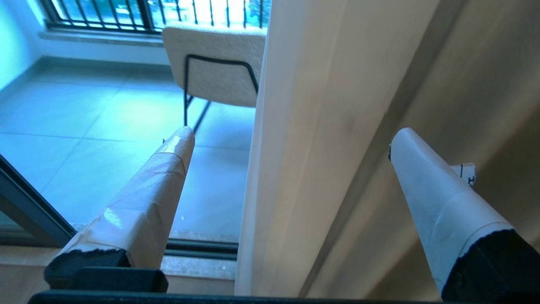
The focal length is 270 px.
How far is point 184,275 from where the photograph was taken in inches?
47.45

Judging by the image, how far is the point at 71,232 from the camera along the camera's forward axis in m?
1.300

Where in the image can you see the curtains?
(303,148)

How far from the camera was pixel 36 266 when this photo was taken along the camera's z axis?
3.869ft

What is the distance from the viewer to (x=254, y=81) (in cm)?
133.7

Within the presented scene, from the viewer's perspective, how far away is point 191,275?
3.966ft

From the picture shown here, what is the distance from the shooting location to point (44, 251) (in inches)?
48.09
